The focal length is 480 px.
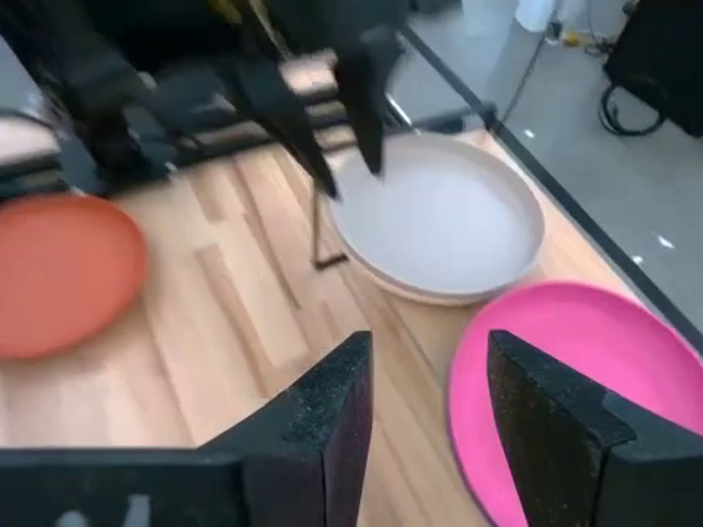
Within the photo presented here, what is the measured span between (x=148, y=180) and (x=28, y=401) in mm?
285

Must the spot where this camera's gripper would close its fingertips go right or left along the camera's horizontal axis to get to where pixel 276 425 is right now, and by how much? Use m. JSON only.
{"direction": "left", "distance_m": 0.030}

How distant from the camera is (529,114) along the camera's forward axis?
218.3cm

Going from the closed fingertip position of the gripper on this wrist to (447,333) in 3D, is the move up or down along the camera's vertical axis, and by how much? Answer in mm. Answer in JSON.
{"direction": "down", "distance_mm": 35}

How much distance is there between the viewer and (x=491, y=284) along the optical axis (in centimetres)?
39.2

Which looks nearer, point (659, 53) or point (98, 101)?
point (98, 101)

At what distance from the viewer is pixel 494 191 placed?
46.3 cm

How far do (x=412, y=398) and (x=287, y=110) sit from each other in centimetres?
33.5

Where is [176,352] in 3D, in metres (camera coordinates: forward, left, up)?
(0.506, 0.179, -0.092)

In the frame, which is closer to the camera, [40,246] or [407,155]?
[407,155]

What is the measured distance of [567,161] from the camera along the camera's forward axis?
2.009m

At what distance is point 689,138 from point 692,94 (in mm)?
211

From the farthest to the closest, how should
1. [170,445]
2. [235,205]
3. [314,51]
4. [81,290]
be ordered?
[235,205]
[81,290]
[170,445]
[314,51]

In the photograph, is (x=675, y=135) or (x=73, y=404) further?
(x=675, y=135)

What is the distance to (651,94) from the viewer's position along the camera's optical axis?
86.30 inches

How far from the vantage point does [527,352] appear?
0.301 feet

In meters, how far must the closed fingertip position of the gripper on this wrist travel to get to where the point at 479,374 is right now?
0.240

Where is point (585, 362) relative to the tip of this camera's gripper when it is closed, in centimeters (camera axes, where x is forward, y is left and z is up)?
(23.9, -15.9, -5.6)

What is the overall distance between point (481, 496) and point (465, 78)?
238.6 centimetres

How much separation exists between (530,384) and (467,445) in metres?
0.238

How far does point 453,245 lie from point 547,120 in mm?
2043

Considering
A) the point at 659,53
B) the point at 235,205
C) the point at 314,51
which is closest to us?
the point at 314,51

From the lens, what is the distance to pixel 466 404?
1.020 ft

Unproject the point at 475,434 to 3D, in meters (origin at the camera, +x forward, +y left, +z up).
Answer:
(0.302, -0.081, -0.111)

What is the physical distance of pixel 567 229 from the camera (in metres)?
0.441

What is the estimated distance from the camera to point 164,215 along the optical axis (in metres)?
0.609

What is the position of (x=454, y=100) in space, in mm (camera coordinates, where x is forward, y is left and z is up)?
(2240, -497, 781)
